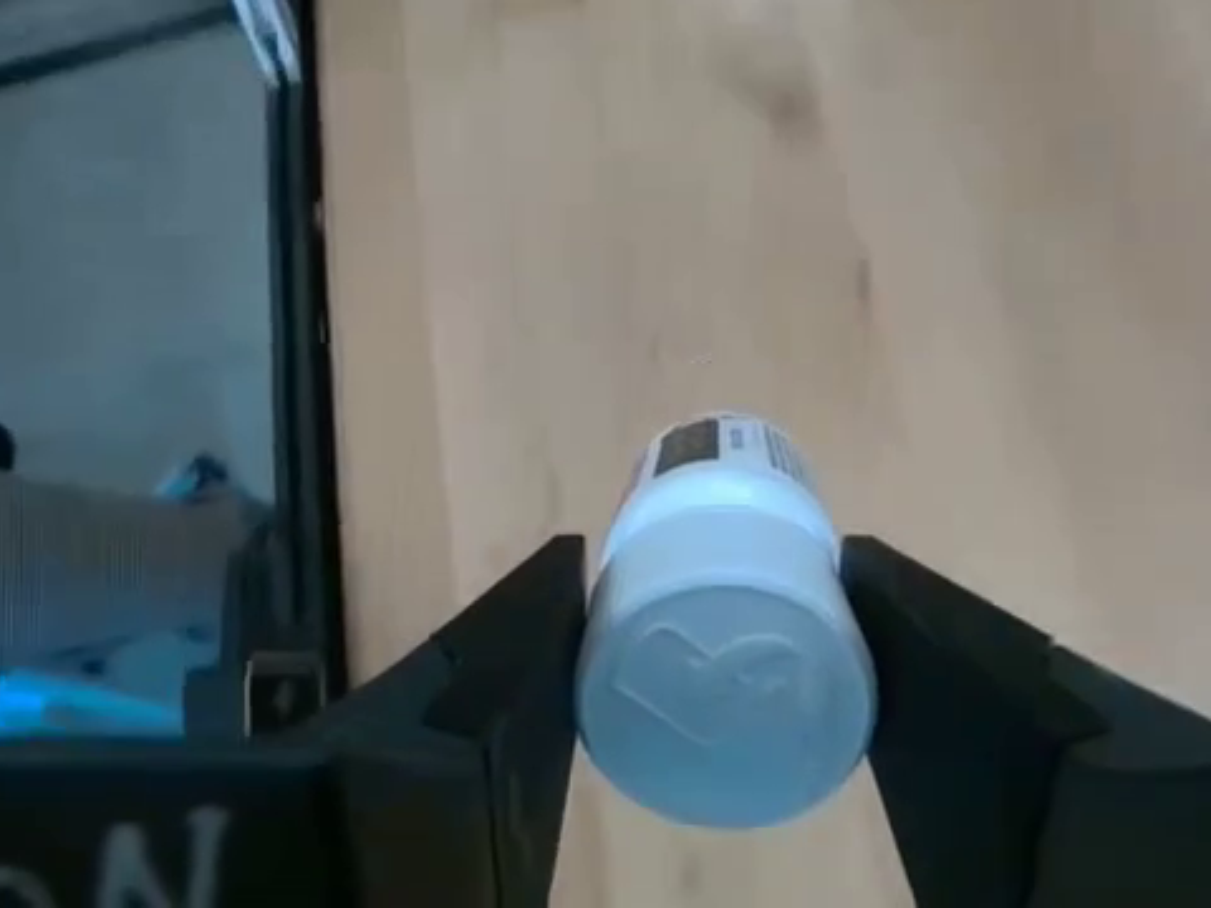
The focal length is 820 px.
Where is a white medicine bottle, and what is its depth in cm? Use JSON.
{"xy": [722, 641], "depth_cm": 8.0}
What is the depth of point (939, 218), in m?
0.325
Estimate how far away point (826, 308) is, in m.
0.325
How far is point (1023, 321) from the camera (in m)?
0.309
